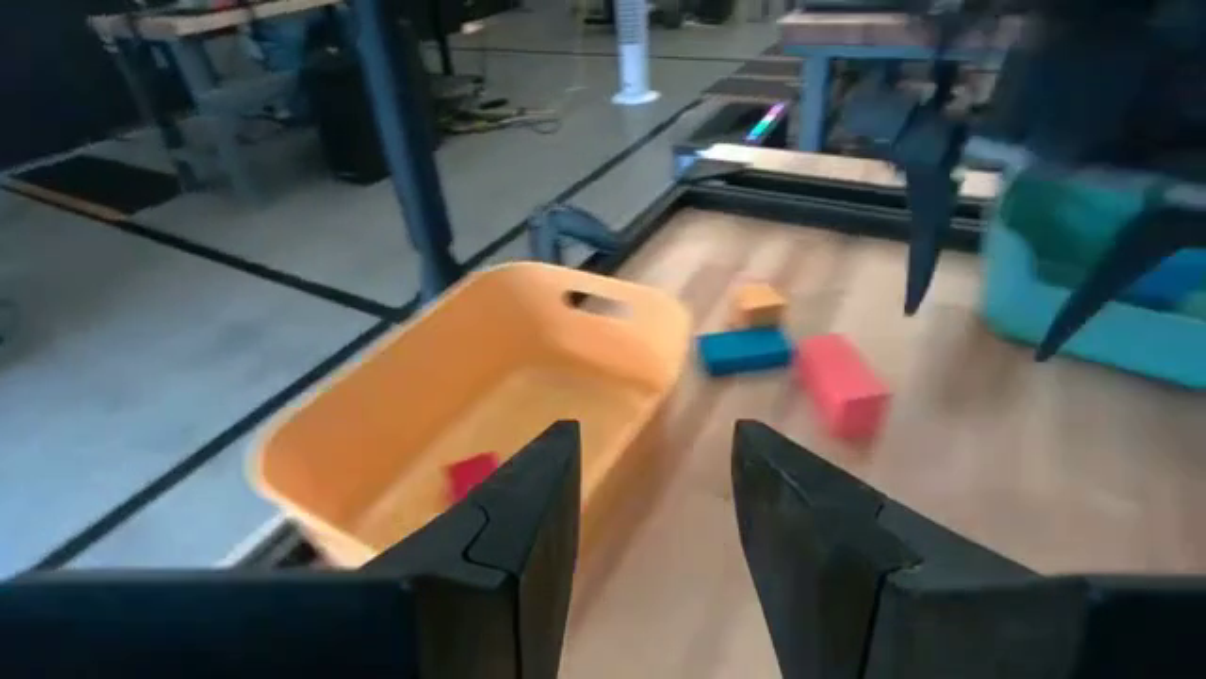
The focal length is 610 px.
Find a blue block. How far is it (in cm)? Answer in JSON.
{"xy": [743, 349], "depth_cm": 40.5}
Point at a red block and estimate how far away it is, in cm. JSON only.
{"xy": [852, 395], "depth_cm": 33.9}
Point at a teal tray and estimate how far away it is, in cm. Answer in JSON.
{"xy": [1058, 219], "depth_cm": 45.7}
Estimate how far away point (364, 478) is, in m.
0.328
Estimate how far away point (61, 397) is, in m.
1.875
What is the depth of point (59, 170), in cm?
360.1
